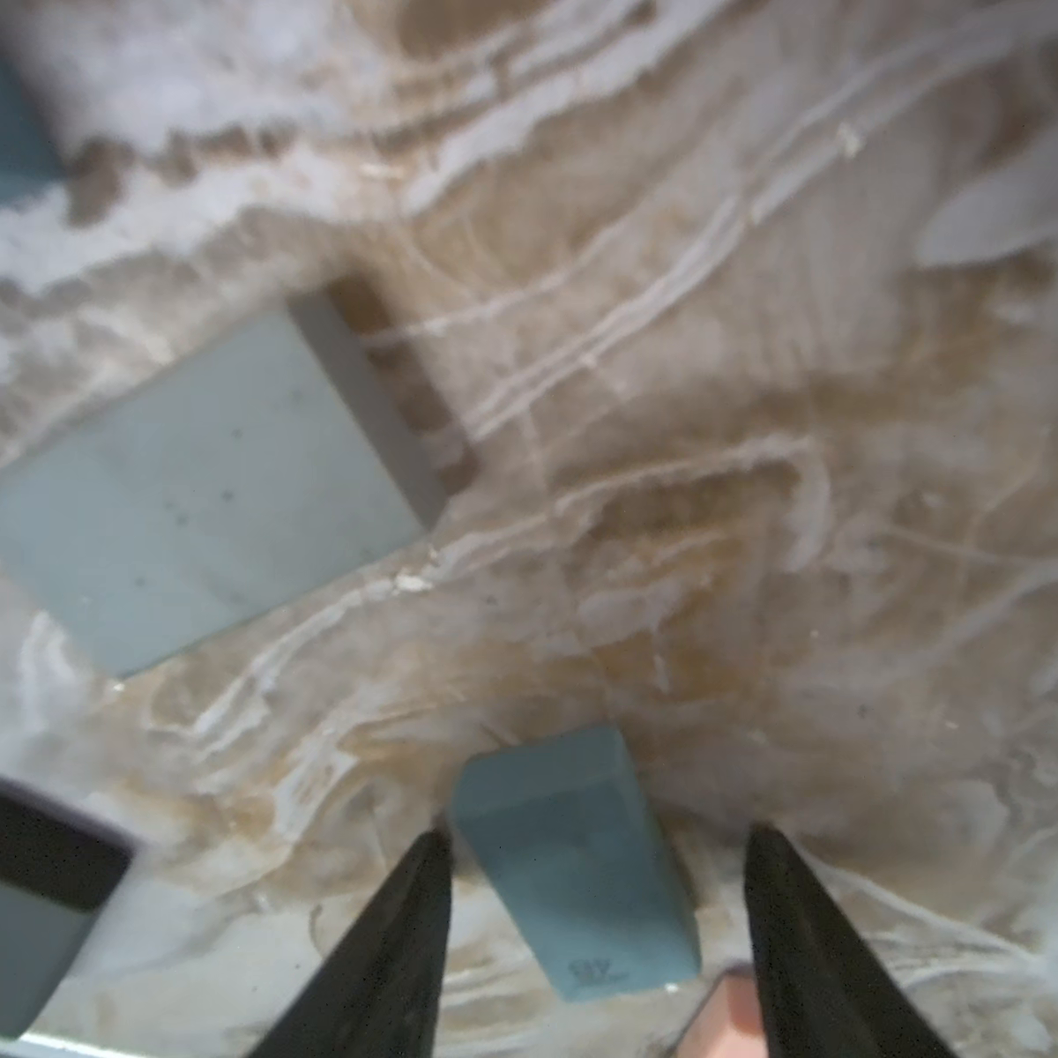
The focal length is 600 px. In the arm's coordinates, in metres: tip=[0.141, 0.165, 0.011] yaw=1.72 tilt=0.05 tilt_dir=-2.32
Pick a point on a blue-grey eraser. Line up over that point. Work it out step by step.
Blue-grey eraser: pixel (552, 817)
Where the gripper would land: (604, 866)
Gap right in the picture ≈ -0.007 m
Gap up in the picture ≈ 0.019 m
Picture right, in the arm's axes = (cos(yaw), sin(yaw)) = (cos(1.72), sin(1.72)) = (-0.149, 0.989)
Picture up, in the arm's axes = (-sin(yaw), cos(yaw)) = (-0.989, -0.149)
Move = gap right × picture right + gap up × picture up = -0.007 × (-0.149, 0.989) + 0.019 × (-0.989, -0.149) = (-0.018, -0.010) m
Goal = tip + move = (0.141, 0.165) + (-0.018, -0.010) = (0.123, 0.155) m
Length of the move = √((-0.018)² + (-0.010)²) = 0.021 m
Lined up before moving (within 0.02 m)? 0.021 ≥ 0.02, so no
